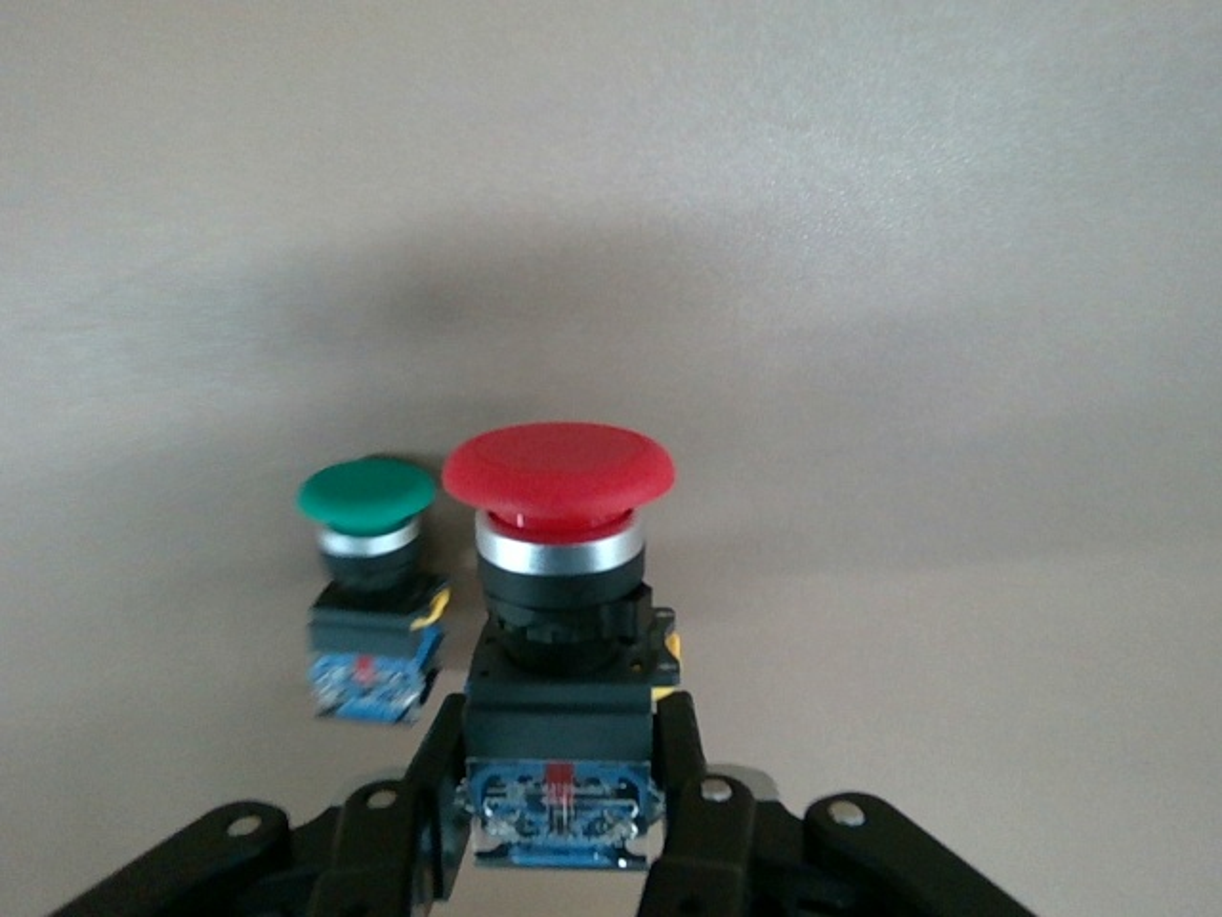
### Given the red button at x=558, y=482, is the green-capped button at x=363, y=497 left or right of it in the image?
left

### What depth direction, closer to the camera or farther from it, takes the green-capped button at x=363, y=497 to the red button at x=558, y=482?
closer

### Is the green-capped button at x=363, y=497 narrow enough for gripper fingers that max out at 0.09 m?
yes

